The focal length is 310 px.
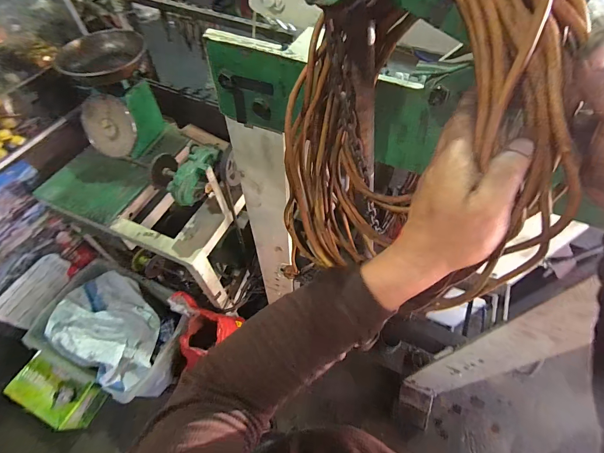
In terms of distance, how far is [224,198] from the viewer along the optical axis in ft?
2.95

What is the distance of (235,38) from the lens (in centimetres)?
41.9

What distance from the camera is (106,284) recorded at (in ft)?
3.87

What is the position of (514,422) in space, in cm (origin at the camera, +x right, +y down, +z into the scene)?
(86.4, 79.3, 125.4)

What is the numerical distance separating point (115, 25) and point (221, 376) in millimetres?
1222

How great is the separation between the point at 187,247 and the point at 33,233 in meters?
0.57

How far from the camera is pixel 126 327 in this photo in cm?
108.7

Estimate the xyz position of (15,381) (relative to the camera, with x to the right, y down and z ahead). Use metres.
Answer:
(-0.969, 0.524, 1.043)

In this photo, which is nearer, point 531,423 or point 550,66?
point 550,66

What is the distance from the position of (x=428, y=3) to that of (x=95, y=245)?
1.30 m

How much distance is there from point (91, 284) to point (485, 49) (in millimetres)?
1373

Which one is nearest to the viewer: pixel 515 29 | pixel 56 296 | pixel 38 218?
pixel 515 29

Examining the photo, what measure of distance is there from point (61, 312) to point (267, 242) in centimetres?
81.6

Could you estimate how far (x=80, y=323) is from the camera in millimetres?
1041

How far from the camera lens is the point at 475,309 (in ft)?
3.56

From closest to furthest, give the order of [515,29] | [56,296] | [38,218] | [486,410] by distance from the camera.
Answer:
[515,29]
[38,218]
[56,296]
[486,410]

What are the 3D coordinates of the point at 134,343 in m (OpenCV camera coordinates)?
(-0.596, 0.415, 1.096)

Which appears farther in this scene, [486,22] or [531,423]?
[531,423]

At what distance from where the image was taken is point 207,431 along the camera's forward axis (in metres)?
0.26

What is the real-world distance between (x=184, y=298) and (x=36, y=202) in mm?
561

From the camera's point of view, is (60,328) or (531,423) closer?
(60,328)

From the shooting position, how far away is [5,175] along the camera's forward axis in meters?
0.89

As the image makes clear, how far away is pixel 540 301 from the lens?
0.59 metres
